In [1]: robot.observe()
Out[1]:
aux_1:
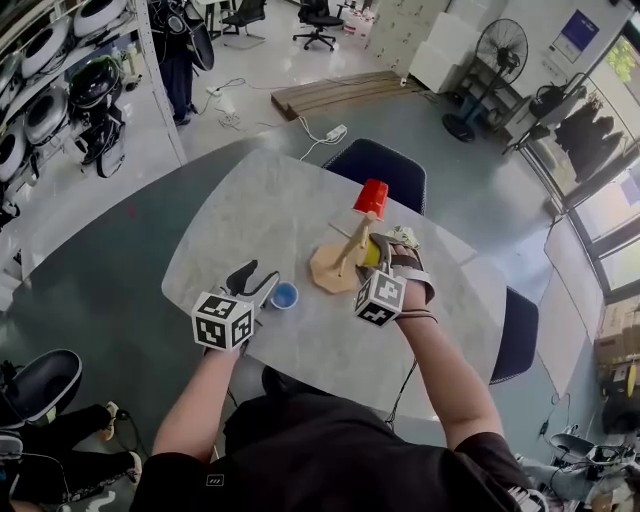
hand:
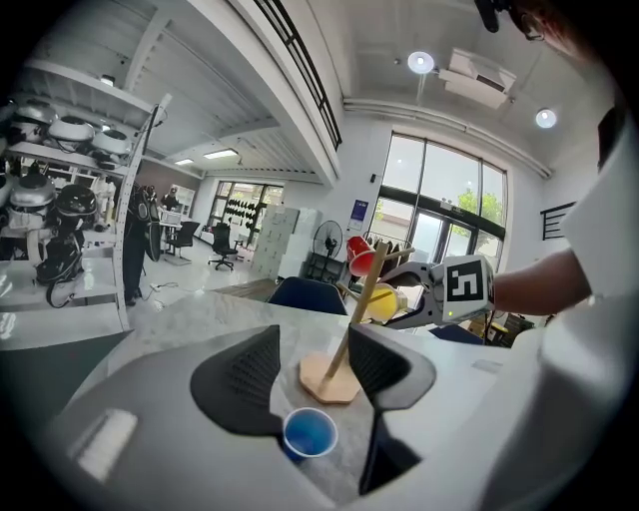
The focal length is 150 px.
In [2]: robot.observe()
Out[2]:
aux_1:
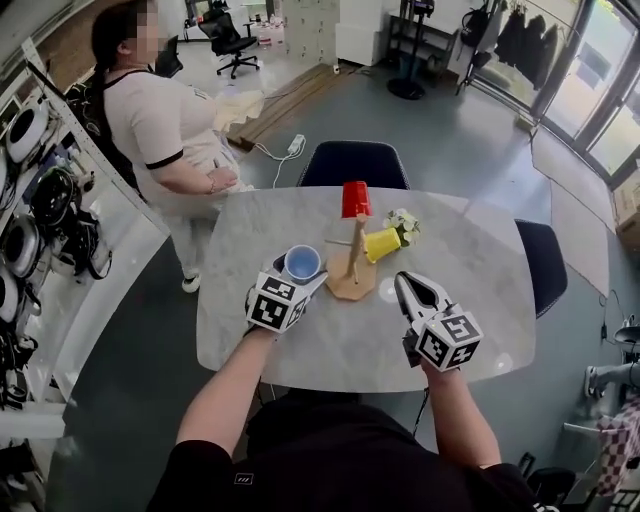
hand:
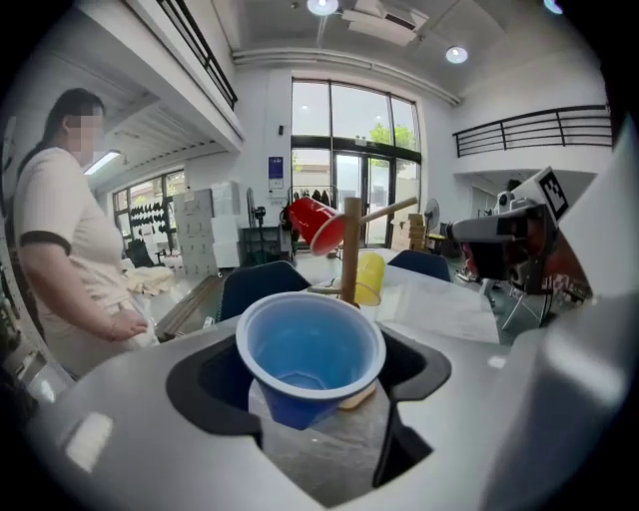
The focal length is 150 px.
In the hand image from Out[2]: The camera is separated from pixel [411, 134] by 3.18 meters.
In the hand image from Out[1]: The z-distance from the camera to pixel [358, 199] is 3.32 meters.
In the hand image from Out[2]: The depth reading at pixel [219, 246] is 2.59 meters.
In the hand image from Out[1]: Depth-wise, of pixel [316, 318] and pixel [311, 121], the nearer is pixel [316, 318].
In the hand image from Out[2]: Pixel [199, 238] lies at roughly 2.56 meters from the camera.
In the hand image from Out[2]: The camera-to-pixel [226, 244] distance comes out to 2.60 meters.
